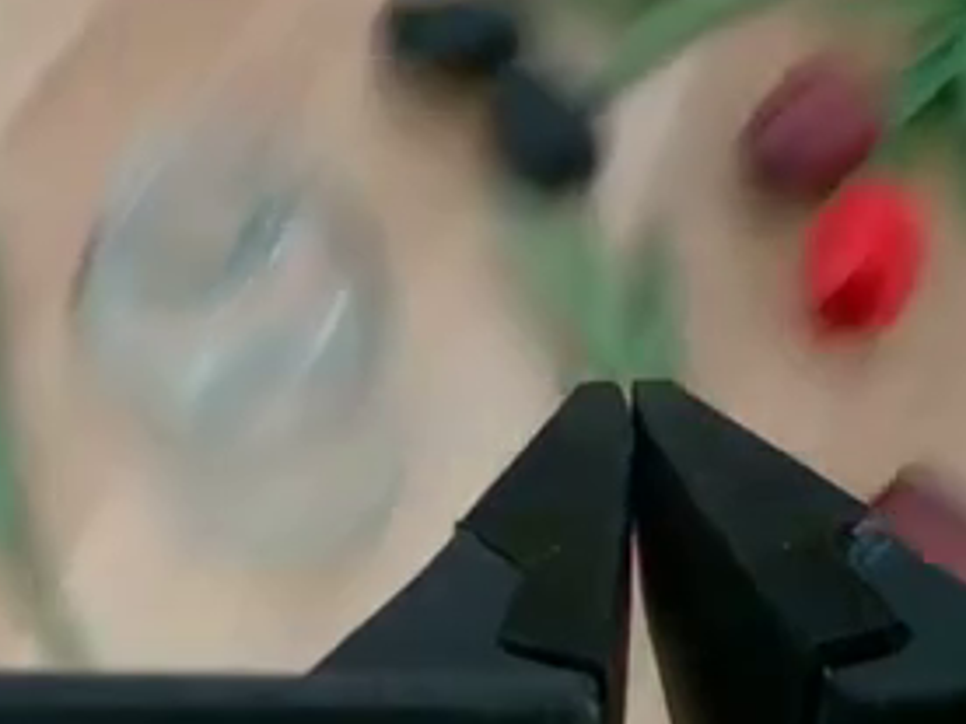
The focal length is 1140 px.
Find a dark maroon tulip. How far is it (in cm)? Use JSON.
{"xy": [810, 131], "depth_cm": 33.3}
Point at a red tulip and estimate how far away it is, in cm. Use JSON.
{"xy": [866, 236], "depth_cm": 31.1}
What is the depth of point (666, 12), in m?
0.38
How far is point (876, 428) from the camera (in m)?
0.32
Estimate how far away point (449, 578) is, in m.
0.07
